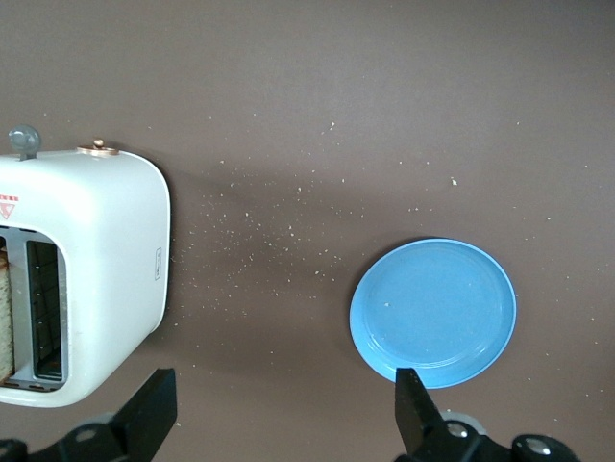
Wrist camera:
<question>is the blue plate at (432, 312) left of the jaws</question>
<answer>No.</answer>
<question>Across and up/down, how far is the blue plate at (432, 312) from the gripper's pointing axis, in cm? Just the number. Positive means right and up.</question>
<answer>16.2, -6.0</answer>
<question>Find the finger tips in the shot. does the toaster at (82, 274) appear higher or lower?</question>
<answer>Higher.</answer>
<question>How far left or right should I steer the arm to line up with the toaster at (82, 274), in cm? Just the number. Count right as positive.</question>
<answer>-17.4</answer>
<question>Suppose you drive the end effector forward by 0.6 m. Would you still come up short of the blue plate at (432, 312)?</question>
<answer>No.</answer>
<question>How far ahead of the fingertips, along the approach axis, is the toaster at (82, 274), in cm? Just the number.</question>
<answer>13.5</answer>
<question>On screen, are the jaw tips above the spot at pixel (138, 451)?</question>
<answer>Yes.</answer>
